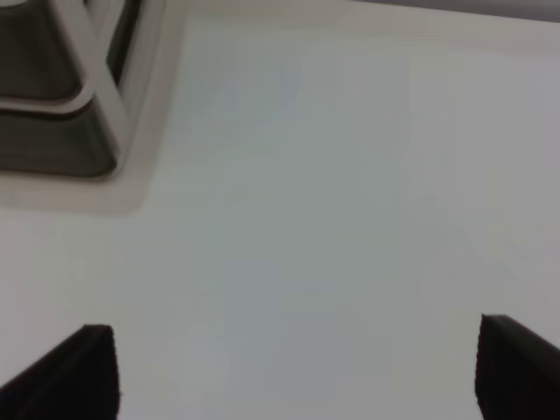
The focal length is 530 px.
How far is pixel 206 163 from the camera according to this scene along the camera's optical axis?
0.444 metres

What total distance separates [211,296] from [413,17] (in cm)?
34.7

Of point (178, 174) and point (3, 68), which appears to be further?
point (178, 174)

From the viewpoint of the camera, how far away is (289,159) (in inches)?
17.75

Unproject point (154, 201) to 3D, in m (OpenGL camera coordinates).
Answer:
(-0.102, 0.007, -0.424)

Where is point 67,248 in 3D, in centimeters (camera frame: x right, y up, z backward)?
(-16.0, -2.8, -40.1)

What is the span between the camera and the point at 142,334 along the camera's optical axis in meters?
0.378

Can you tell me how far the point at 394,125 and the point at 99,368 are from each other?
40.6 cm

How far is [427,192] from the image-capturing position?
1.464 ft

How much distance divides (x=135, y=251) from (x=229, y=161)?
107 mm

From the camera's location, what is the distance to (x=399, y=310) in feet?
1.311

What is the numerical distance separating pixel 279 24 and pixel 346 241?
0.233m

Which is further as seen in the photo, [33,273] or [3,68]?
[33,273]

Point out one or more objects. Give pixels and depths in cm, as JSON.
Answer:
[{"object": "white cross brace", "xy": [92, 70], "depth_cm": 33.6}]

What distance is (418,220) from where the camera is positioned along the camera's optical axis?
434 millimetres

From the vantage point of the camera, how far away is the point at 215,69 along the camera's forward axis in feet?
1.605

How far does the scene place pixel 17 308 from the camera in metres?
0.379

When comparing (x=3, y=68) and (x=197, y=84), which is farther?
(x=197, y=84)
